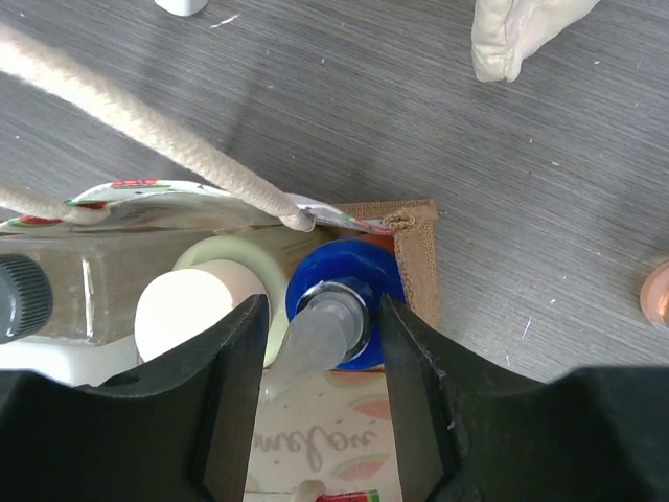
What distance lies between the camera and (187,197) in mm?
195

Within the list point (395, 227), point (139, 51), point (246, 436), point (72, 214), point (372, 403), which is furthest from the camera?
point (139, 51)

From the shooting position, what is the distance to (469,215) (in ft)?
0.923

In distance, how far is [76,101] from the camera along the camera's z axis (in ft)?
0.290

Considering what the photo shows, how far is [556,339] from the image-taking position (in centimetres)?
27.8

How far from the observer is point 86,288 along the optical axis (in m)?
0.166

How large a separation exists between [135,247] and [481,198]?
0.707ft

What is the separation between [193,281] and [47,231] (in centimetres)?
8.7

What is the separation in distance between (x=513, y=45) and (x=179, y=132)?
14.5cm

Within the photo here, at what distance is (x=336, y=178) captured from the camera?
0.987ft

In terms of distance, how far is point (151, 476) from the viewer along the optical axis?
61mm

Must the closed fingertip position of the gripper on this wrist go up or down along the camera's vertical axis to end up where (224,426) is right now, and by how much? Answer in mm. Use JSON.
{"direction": "down", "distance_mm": 20}

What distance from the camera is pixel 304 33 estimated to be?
0.959 ft

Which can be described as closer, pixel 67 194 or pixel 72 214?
pixel 72 214

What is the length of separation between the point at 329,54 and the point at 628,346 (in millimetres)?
283

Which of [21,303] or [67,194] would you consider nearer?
[21,303]

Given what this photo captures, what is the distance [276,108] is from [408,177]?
11.0 centimetres

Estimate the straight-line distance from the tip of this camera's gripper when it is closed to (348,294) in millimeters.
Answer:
10

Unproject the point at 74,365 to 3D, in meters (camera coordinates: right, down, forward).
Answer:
(-0.114, 0.049, 0.182)

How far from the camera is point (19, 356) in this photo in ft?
0.599

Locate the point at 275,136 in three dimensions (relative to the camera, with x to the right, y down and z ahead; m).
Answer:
(-0.040, -0.089, 0.308)

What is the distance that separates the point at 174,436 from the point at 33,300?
13.1cm

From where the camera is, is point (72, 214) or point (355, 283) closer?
point (355, 283)

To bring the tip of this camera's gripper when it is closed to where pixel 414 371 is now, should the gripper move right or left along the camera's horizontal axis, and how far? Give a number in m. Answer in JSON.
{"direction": "right", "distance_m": 0.021}

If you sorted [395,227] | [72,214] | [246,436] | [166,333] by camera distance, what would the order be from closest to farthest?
[246,436]
[395,227]
[166,333]
[72,214]

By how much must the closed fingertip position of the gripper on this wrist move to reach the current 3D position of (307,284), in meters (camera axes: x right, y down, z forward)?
(-0.006, -0.006, 0.020)

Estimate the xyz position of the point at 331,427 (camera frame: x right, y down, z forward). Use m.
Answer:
(0.002, 0.105, 0.252)
